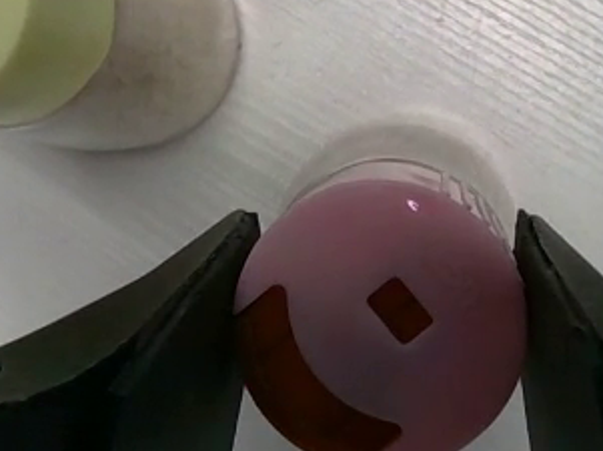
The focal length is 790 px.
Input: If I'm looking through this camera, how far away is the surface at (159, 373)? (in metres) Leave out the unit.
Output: 0.10
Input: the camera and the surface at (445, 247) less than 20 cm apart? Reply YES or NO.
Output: YES
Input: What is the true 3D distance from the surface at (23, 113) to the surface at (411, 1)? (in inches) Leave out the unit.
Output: 5
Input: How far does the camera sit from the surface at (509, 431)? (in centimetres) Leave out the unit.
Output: 23
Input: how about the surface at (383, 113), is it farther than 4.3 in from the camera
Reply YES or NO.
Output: YES
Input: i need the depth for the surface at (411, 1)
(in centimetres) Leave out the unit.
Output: 22
